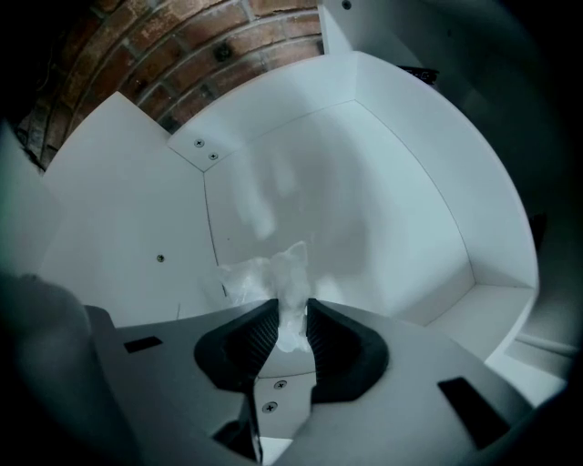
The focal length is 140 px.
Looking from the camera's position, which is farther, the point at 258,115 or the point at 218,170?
the point at 218,170

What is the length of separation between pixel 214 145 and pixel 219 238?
0.143 metres

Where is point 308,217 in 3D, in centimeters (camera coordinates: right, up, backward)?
(1.8, 1.6, -15.0)

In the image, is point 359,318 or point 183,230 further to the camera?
point 183,230

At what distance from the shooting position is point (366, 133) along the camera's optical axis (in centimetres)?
14.1

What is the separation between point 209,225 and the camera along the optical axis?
0.184 metres

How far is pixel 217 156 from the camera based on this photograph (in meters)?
0.189

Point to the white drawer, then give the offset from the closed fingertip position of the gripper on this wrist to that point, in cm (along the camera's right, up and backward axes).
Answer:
(383, 210), offset (10.3, 7.5, -2.1)

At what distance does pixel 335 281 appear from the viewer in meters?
0.133

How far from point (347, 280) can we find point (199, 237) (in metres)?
0.188

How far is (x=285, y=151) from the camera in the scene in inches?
6.56

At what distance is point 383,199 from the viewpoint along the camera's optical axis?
0.130 meters

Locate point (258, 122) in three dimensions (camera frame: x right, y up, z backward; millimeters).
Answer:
(-48, 156, -163)

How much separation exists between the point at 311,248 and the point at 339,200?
2.33 inches

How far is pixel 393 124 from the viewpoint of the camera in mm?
117

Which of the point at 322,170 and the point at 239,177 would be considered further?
the point at 239,177

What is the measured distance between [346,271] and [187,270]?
178mm

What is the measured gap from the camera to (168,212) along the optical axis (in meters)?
0.135
